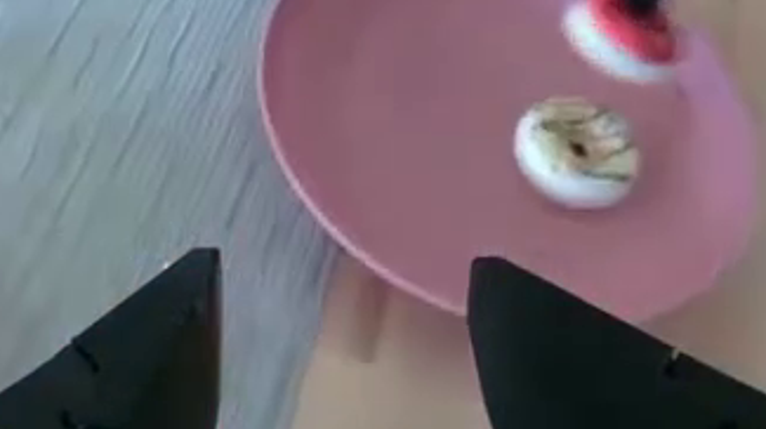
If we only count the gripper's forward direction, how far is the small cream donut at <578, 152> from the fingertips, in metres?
approximately 0.18 m
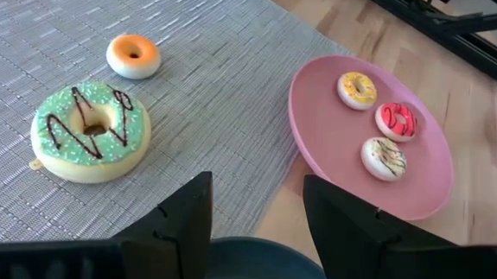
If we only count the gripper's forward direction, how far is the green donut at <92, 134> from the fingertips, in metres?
approximately 0.11 m
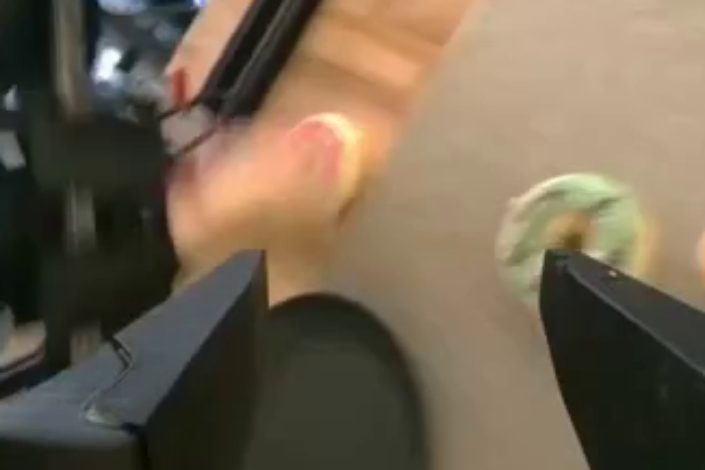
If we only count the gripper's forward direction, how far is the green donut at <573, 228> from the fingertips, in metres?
approximately 0.25 m
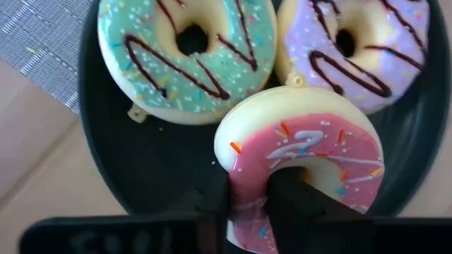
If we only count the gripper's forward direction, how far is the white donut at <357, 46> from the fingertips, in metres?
approximately 0.04 m
